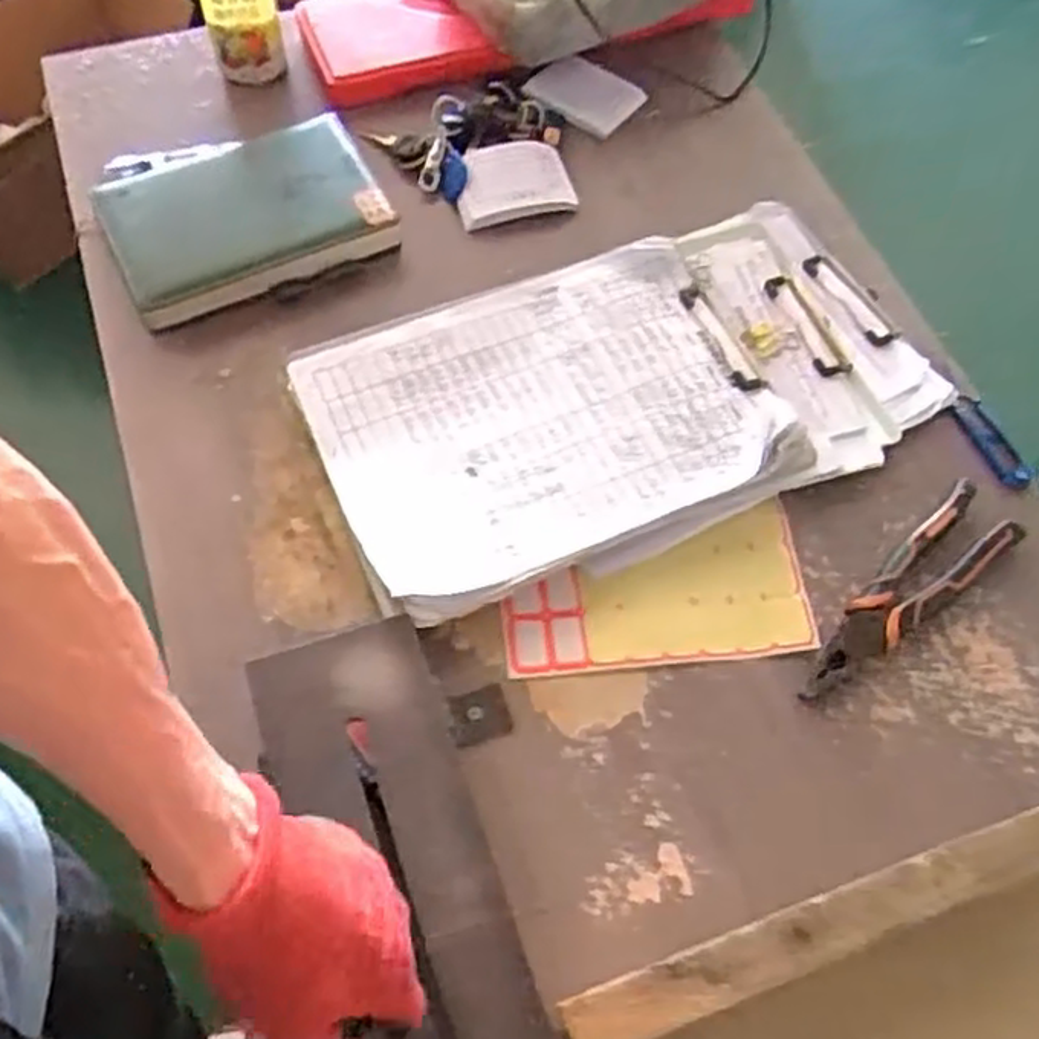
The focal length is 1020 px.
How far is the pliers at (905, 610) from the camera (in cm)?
65.2
